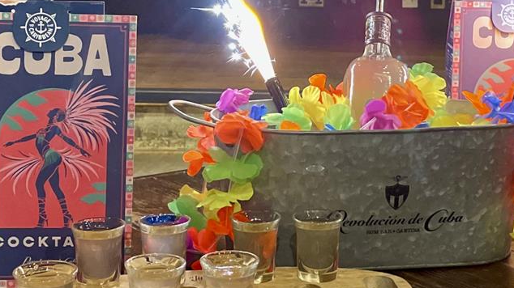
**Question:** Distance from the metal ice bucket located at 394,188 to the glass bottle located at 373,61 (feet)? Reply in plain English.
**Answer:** The 3D distance between the glass bottle located at 373,61 and the metal ice bucket located at 394,188 comes to 0.5 ft.

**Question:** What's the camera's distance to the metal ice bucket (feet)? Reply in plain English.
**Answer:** The distance between the lens and the metal ice bucket is 4.0 ft.

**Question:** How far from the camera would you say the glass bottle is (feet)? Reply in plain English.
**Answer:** The range from the camera to the glass bottle is 4.4 ft.

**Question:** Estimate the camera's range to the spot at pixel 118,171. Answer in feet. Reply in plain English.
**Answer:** From the lens, the spot at pixel 118,171 is about 4.0 ft away.

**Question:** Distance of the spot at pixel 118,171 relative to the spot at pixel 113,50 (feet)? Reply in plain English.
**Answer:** The 3D distance between the spot at pixel 113,50 and the spot at pixel 118,171 comes to 0.3 ft.

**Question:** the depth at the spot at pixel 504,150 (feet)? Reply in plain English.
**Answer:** Relative to the camera, the spot at pixel 504,150 sits at a depth of 4.1 ft.

